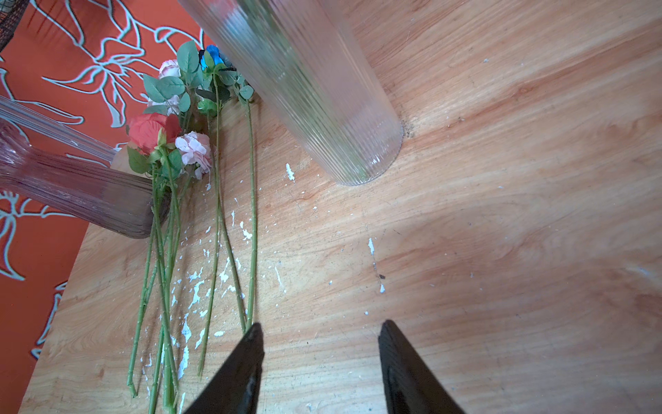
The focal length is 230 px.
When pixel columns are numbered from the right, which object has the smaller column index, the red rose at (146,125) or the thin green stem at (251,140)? the thin green stem
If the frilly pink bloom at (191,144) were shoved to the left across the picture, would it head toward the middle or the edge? the edge
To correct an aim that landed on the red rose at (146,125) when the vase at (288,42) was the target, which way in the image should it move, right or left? right
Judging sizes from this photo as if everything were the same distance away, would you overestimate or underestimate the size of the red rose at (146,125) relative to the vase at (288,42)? underestimate
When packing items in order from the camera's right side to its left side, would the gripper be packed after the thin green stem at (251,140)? no
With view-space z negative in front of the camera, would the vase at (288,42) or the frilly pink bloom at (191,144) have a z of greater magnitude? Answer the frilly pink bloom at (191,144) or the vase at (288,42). the frilly pink bloom
